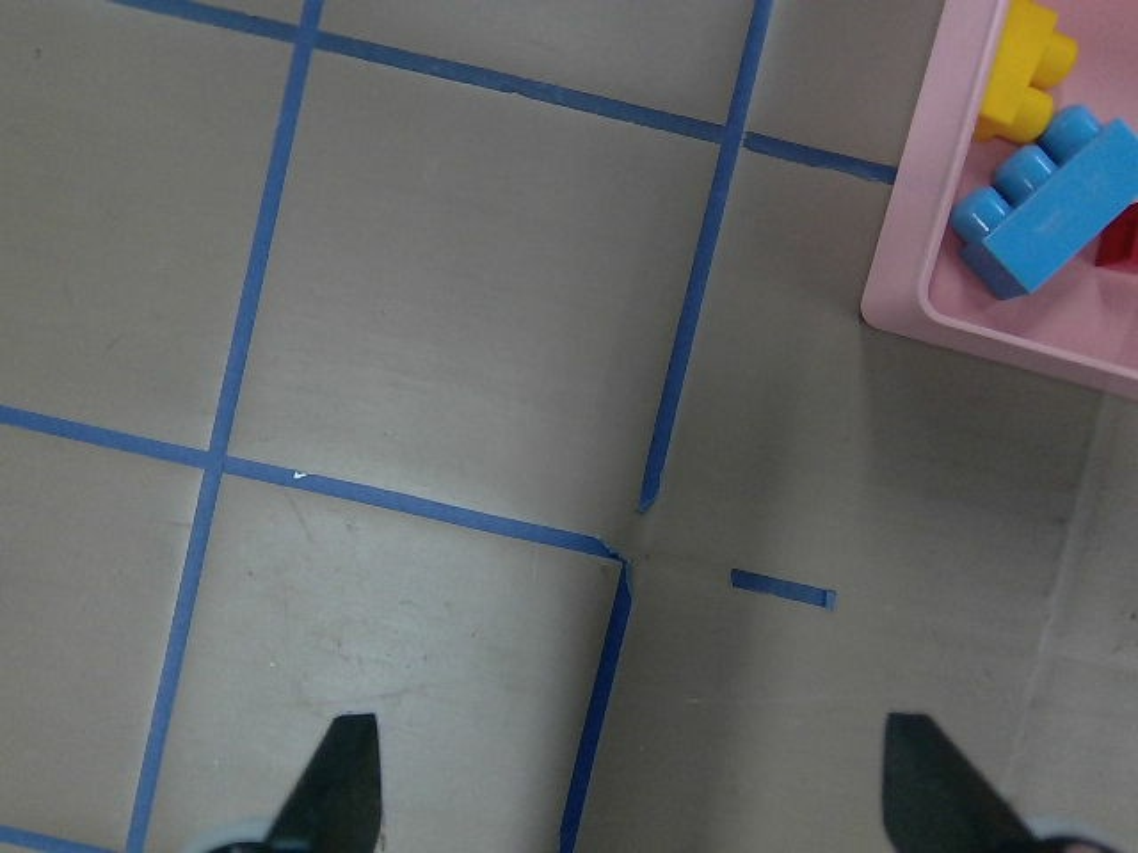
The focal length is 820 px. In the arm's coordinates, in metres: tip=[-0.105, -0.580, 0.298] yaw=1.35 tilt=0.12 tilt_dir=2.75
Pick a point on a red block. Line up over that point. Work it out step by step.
Red block: pixel (1112, 244)
Spot straight below the gripper: (590, 532)
Gap right in the image: about 0.283 m
Gap up in the image: about 0.151 m
Image right, in the arm's axes = (cos(yaw), sin(yaw)) = (cos(1.35), sin(1.35)) = (0.219, 0.976)
Image up, in the arm's axes = (-sin(yaw), cos(yaw)) = (-0.976, 0.219)
Move = gap right * image right + gap up * image up = 0.283 * (0.219, 0.976) + 0.151 * (-0.976, 0.219) = (-0.085, 0.309) m
Goal = tip + move = (-0.105, -0.580) + (-0.085, 0.309) = (-0.190, -0.271) m
Length of the move = sqrt((-0.085)^2 + 0.309^2) = 0.320 m
Lined up before moving (within 0.02 m)? 0.320 >= 0.02, so no
